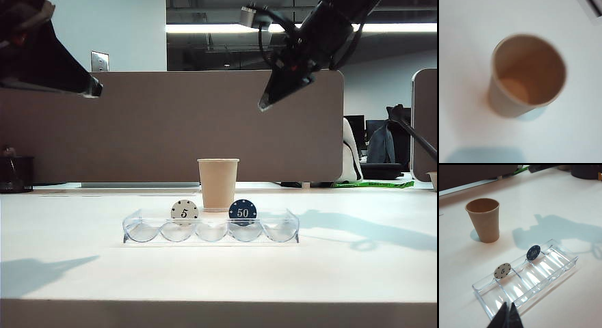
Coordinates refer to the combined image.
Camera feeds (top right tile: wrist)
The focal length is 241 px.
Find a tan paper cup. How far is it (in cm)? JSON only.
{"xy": [526, 75], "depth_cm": 29.8}
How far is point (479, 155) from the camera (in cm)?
26.9
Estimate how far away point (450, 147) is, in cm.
26.4
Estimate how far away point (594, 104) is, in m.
0.336
